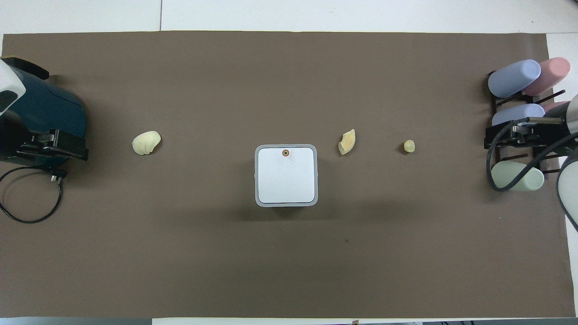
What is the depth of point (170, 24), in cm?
90.0
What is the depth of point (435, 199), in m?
0.845
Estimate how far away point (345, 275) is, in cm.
82.1
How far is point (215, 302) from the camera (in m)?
0.815
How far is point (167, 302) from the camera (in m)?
0.814
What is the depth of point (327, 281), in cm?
81.9
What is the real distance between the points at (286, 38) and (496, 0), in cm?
63.5
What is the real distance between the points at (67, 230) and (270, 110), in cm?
64.2
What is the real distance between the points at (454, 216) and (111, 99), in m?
1.010
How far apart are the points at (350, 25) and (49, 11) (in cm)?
89.4
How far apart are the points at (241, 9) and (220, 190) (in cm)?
53.3
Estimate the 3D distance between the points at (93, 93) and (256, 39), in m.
0.490
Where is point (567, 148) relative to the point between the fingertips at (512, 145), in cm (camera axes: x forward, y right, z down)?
-14.2, -2.7, 1.1
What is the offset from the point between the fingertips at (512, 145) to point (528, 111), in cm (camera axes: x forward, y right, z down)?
18.8, 17.4, -9.3
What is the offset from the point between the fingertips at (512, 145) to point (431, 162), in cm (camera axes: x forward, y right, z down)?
29.2, -1.0, 3.1
